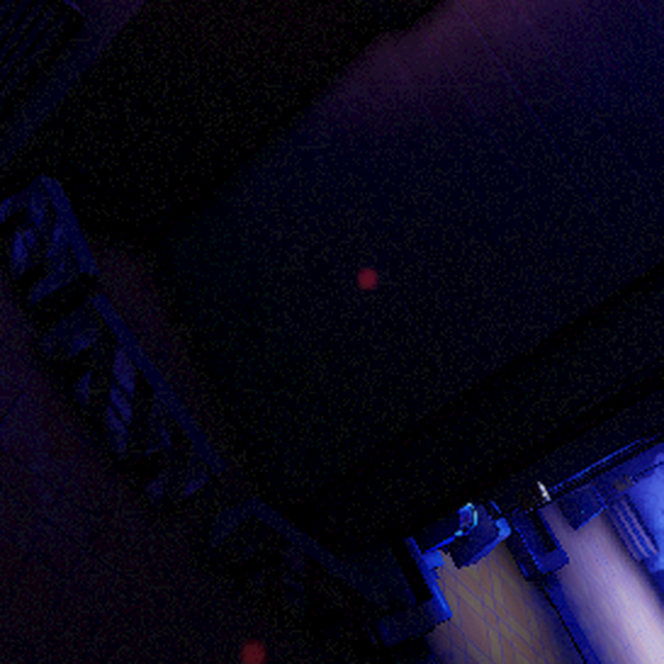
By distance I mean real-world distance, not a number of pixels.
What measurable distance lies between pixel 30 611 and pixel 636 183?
768 cm

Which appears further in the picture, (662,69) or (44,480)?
(662,69)

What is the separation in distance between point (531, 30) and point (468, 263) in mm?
2798

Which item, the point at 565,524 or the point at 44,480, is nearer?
the point at 44,480

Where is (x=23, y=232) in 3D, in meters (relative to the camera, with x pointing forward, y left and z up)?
(9.51, 3.71, 1.11)

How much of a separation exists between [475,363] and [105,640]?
5292 millimetres

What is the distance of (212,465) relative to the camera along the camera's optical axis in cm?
870

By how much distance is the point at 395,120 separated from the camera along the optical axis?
10.7 meters

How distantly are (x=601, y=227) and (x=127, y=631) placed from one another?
22.2ft

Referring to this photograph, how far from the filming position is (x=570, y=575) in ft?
64.7

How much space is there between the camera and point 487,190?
32.3 ft

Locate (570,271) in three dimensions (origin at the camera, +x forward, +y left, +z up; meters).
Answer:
(9.18, -2.73, 0.62)

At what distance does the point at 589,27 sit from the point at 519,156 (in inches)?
61.2

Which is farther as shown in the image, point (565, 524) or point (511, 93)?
point (565, 524)

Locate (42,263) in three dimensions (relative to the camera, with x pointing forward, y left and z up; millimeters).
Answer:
(9324, 3423, 727)

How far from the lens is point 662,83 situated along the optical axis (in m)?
9.02

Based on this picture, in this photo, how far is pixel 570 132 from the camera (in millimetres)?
9448

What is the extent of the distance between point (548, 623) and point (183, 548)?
10.8 m

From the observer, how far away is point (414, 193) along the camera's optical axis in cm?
1035

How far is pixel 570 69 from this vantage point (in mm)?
9571

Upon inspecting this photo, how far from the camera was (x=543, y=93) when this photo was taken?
9.69m

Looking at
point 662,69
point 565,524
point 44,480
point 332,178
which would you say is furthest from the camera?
point 565,524

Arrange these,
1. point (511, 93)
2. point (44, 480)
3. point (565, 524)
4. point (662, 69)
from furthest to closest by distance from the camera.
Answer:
point (565, 524) → point (511, 93) → point (662, 69) → point (44, 480)
